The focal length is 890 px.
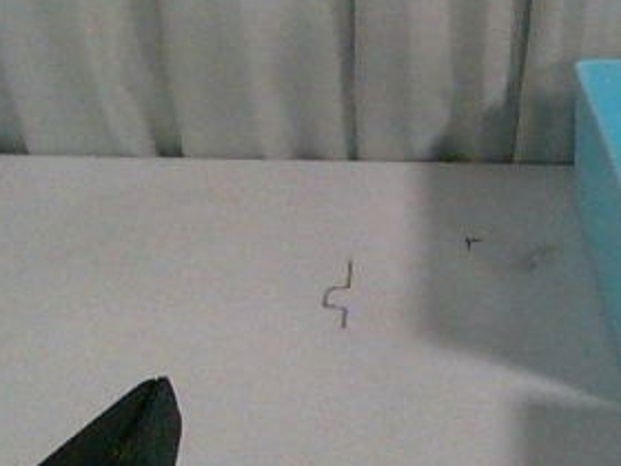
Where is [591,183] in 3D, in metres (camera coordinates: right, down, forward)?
(0.170, -0.030, 0.521)

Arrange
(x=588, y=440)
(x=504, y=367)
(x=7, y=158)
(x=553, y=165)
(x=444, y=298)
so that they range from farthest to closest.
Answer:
(x=7, y=158) > (x=553, y=165) > (x=444, y=298) > (x=504, y=367) > (x=588, y=440)

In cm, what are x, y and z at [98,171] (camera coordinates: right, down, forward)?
(-15.4, -4.6, 68.4)

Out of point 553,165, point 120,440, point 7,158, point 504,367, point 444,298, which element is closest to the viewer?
point 120,440

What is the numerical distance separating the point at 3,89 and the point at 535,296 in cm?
42.1

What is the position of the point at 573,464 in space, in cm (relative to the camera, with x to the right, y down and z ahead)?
(12.7, 11.3, 42.0)

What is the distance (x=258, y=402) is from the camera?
1.563 ft

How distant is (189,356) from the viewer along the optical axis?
1.680ft

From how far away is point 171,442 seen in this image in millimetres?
105

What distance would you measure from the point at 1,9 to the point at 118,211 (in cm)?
15.8

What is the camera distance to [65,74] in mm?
661

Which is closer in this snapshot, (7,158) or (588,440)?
(588,440)

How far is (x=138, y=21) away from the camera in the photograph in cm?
64.5

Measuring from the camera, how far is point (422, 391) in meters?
0.472

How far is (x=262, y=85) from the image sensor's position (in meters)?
0.648

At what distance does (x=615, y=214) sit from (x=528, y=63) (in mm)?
183

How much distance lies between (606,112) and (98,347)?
35.8cm

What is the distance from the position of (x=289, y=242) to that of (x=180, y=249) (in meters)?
0.070

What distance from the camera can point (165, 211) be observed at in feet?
2.079

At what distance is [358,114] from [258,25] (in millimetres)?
98

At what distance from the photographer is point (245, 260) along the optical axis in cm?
58.1

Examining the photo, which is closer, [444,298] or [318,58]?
[444,298]

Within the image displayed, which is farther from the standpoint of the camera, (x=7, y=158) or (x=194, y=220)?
(x=7, y=158)
